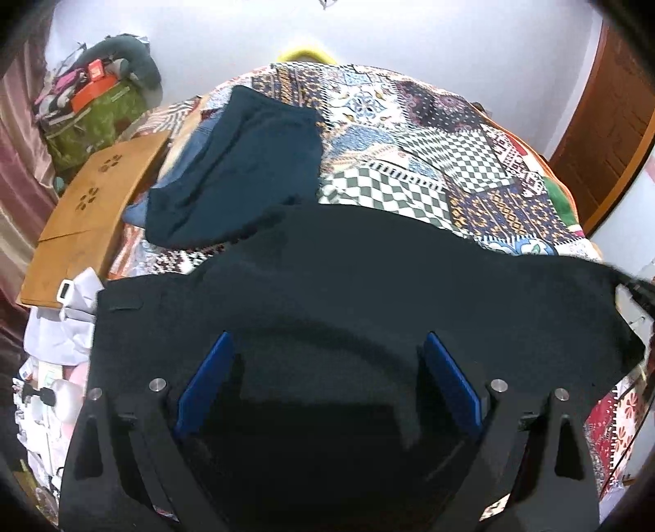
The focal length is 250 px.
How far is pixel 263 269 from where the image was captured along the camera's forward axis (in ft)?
0.575

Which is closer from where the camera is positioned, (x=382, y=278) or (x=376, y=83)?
(x=382, y=278)

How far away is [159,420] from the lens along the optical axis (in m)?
0.049

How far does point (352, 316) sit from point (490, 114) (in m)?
1.982

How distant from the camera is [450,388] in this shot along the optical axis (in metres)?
0.078

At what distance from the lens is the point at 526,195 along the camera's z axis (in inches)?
13.84

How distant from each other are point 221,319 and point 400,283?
122 mm

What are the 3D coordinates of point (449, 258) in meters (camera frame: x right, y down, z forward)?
(0.096, -0.005, 0.183)

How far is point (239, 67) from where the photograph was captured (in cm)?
101.1

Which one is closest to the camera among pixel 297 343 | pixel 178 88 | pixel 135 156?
pixel 297 343

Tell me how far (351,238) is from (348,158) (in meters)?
0.185

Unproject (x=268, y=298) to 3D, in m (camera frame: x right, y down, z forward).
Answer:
(-0.038, 0.021, 0.154)

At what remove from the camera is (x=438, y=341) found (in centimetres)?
9.5

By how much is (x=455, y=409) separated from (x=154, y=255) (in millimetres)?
360

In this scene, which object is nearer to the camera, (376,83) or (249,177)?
(249,177)

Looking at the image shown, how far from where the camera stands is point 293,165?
0.358 metres

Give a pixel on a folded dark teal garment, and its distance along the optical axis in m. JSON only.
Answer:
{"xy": [246, 172], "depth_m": 0.339}

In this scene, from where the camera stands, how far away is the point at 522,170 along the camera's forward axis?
383 millimetres

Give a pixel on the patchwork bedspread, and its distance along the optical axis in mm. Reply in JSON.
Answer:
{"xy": [430, 164], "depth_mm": 345}
